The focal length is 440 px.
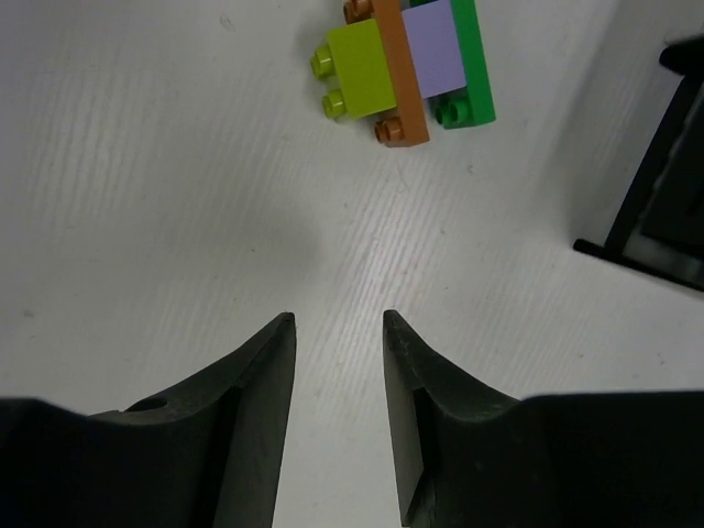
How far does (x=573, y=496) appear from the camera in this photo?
1.19 inches

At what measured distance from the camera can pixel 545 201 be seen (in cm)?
22.1

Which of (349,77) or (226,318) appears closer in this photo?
(349,77)

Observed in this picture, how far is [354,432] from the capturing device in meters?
0.23

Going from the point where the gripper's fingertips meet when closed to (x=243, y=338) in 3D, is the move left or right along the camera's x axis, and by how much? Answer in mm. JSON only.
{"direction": "left", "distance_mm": 48}

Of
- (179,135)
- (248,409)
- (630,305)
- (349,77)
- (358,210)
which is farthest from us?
(630,305)

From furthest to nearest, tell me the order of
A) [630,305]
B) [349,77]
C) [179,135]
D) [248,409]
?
[630,305] → [179,135] → [349,77] → [248,409]

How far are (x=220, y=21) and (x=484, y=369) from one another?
211 millimetres

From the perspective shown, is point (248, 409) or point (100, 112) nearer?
point (248, 409)

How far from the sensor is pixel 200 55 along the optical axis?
17.6cm

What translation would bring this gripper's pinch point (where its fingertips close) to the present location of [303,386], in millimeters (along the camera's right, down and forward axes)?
(-21, 42, 73)

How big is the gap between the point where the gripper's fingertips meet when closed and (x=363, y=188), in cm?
7.7

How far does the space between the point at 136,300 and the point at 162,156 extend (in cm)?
6.6

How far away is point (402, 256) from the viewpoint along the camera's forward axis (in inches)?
8.44

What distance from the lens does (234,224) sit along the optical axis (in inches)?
7.69

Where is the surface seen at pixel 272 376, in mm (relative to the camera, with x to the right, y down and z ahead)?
(-20, 27, 108)

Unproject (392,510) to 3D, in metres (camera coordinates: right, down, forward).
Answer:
(0.022, 0.144, 0.254)

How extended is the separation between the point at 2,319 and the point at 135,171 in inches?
3.47

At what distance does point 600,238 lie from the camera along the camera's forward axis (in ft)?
0.76

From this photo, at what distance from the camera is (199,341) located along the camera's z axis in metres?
0.21

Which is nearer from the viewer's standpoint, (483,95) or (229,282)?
(483,95)

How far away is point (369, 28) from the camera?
15.6 cm

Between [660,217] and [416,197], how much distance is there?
0.370 feet

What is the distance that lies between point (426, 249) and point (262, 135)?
94 millimetres

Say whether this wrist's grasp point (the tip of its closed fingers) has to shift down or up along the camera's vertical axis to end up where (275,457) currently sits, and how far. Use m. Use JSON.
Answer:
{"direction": "down", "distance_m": 0.031}

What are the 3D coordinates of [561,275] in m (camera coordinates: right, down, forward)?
(0.112, 0.005, 0.234)

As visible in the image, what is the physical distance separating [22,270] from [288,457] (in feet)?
0.51
